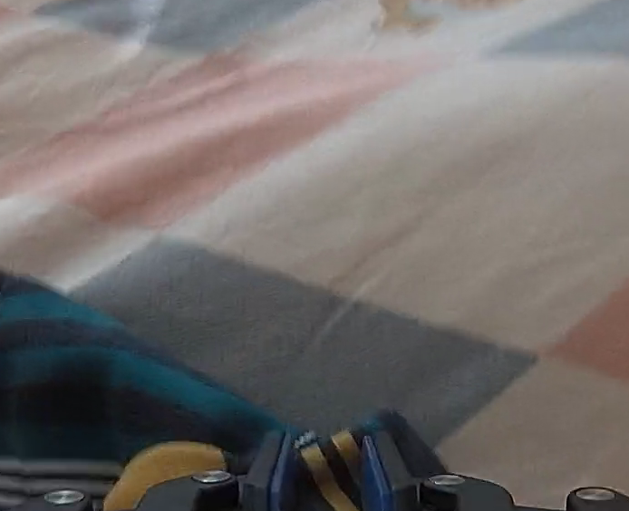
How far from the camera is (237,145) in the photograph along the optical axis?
262mm

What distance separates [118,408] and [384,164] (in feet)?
0.38

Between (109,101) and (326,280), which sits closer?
(326,280)

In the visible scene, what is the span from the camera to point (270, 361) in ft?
0.63

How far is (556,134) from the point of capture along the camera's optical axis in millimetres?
215

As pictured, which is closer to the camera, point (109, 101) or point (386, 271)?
point (386, 271)

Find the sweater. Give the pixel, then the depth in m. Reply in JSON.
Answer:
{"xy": [47, 370], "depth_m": 0.193}

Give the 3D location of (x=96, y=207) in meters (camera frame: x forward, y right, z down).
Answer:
(0.256, -0.085, -0.019)

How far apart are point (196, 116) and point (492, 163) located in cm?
13.7

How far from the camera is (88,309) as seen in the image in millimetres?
208

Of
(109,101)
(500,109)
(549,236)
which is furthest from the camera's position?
(109,101)

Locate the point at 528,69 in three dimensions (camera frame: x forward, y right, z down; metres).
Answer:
(0.243, 0.081, -0.072)

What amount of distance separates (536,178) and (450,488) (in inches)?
5.38

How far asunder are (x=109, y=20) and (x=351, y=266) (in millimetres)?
255

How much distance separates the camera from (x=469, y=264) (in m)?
0.20

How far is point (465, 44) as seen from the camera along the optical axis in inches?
10.85

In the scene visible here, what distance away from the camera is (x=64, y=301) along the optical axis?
0.21 meters

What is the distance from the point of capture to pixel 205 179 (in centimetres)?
25.1
